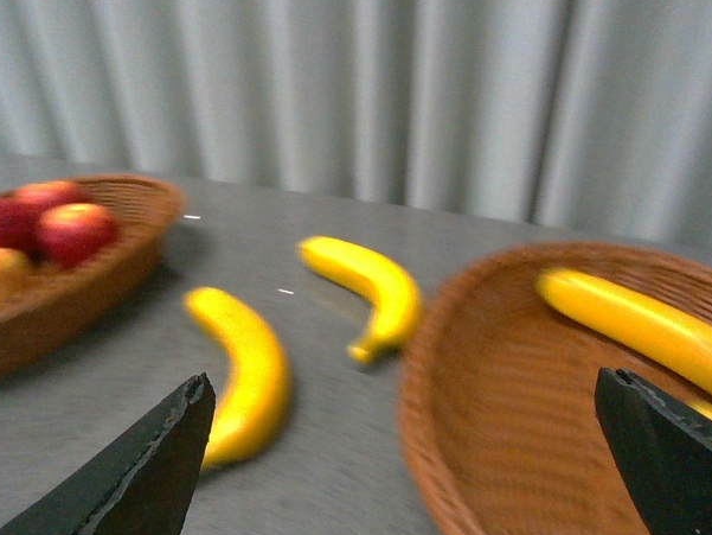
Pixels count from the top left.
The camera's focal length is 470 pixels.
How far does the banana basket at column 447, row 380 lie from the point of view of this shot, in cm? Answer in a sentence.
The banana basket at column 447, row 380 appears at a camera distance of 30.7 cm.
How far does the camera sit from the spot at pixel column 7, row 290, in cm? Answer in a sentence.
Measured from the camera, the spot at pixel column 7, row 290 is 36.8 cm away.
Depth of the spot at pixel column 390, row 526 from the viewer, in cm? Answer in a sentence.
Relative to the camera, the spot at pixel column 390, row 526 sits at a depth of 24.8 cm.
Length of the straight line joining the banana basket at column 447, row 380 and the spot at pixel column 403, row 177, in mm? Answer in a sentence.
The Euclidean distance from the banana basket at column 447, row 380 to the spot at pixel column 403, row 177 measures 425 mm.
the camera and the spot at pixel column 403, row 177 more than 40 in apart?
no
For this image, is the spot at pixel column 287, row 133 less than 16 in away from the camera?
no
